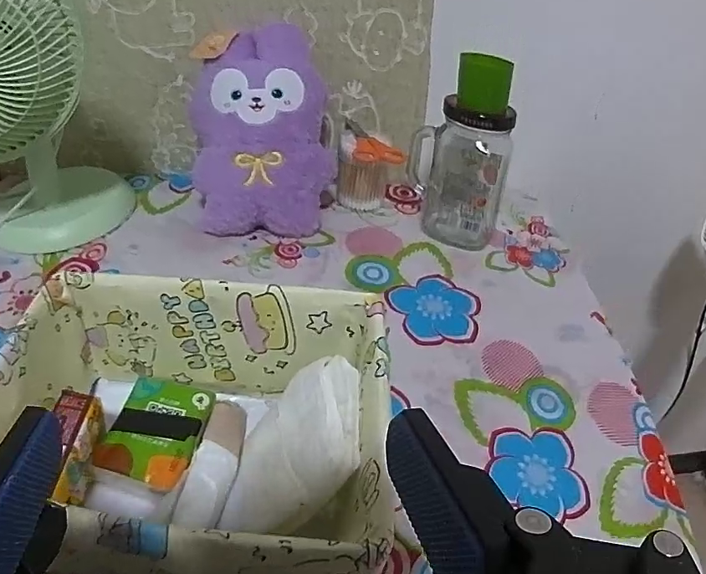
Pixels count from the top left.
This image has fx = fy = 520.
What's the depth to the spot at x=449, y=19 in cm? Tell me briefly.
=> Estimated at 51.0cm.
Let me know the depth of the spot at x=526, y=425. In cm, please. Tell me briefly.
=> It's 34.6cm away.
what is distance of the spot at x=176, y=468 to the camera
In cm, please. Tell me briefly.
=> I'd say 25.2cm.
